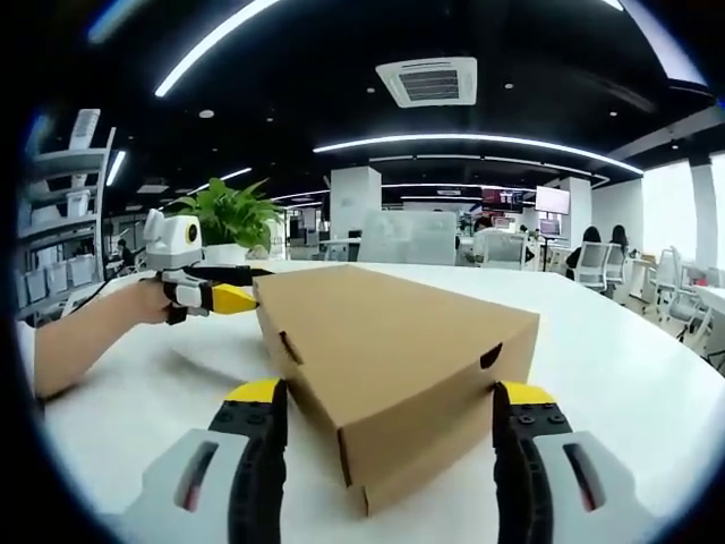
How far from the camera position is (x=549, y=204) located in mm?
2661

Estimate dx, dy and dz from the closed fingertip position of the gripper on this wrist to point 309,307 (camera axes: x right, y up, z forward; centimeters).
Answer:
(-6.7, 3.1, 5.1)

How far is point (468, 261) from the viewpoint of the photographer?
261.3 cm

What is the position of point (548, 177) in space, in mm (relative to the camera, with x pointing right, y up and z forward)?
(4388, 2592, 4733)

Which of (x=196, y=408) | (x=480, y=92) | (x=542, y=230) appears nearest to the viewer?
(x=196, y=408)

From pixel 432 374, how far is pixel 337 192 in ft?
17.954

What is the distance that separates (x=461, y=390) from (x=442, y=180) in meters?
5.890

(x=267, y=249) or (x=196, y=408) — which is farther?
(x=267, y=249)

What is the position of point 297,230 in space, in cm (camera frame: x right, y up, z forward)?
(-188.6, 102.0, 505.9)

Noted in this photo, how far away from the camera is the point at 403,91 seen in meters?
2.035

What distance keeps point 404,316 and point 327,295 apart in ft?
0.283

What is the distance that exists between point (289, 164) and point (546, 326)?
5501 mm

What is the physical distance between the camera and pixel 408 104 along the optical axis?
2.348m

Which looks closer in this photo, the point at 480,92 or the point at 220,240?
the point at 220,240

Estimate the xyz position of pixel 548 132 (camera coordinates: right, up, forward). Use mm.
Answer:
(2746, 2367, 2649)

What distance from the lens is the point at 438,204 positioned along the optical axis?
5.378 meters

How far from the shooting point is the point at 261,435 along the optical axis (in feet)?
0.199

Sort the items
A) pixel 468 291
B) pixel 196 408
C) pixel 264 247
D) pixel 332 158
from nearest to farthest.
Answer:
1. pixel 196 408
2. pixel 468 291
3. pixel 264 247
4. pixel 332 158

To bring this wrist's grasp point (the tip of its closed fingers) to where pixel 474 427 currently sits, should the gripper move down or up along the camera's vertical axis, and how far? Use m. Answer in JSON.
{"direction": "down", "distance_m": 0.030}

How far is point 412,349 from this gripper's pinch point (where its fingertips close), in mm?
27

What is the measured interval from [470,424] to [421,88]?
2.833m

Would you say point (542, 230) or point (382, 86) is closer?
point (382, 86)

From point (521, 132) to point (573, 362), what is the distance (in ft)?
13.815

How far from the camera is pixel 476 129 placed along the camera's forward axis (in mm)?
3159

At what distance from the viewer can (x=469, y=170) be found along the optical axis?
517.3 cm

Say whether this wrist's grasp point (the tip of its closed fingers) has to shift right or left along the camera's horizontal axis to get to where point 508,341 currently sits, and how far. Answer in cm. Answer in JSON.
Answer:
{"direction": "right", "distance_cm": 5.6}

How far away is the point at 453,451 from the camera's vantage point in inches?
4.05
